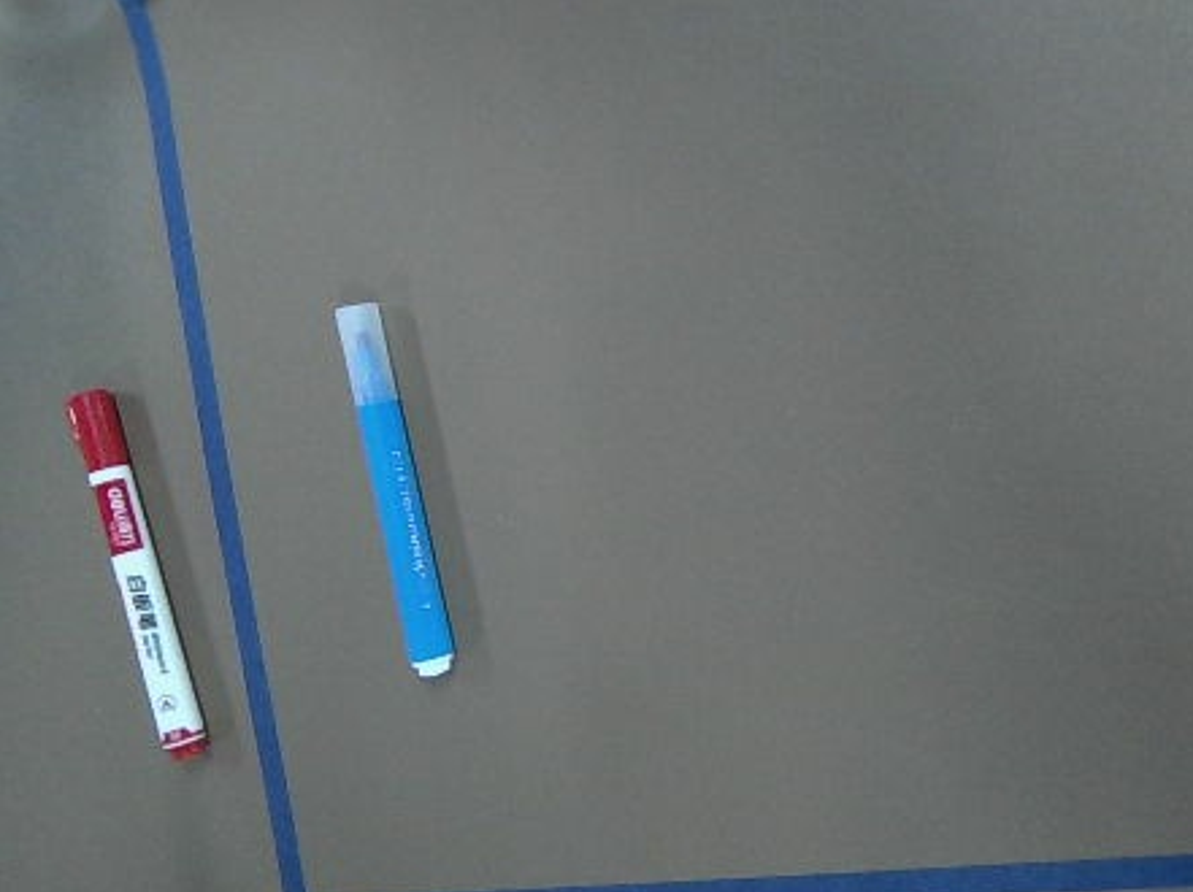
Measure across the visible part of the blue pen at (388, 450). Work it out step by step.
Actual size ~ 13.5 cm
Endpoints: (356, 303), (437, 676)
Apparent size = sqrt((437 - 356)**2 + (676 - 303)**2) = 382 px
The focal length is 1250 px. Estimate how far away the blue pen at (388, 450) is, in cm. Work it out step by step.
Distance = focal length * actual size / apparent size = 1250 * 13.5 / 382 = 44.2 cm
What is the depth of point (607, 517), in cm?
42.6
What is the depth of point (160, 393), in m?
0.480
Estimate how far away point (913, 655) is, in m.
0.397
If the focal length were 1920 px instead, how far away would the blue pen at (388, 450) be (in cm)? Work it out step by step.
Distance = focal length * actual size / apparent size = 1920 * 13.5 / 382 = 67.9 cm
